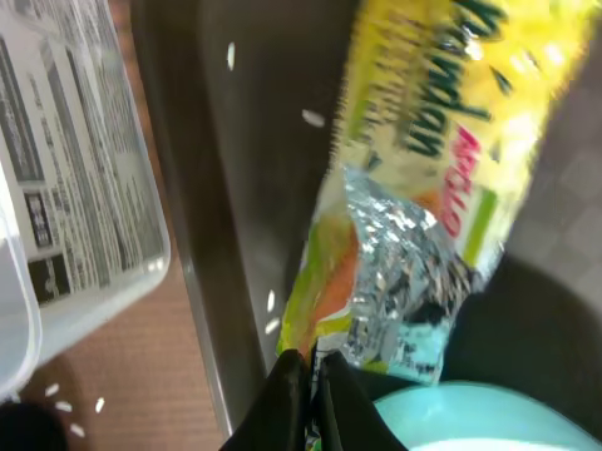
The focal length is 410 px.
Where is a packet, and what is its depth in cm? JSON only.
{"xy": [463, 64], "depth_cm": 9.1}
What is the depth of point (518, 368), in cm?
12.8
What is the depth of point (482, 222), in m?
0.096
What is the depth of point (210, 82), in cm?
13.0
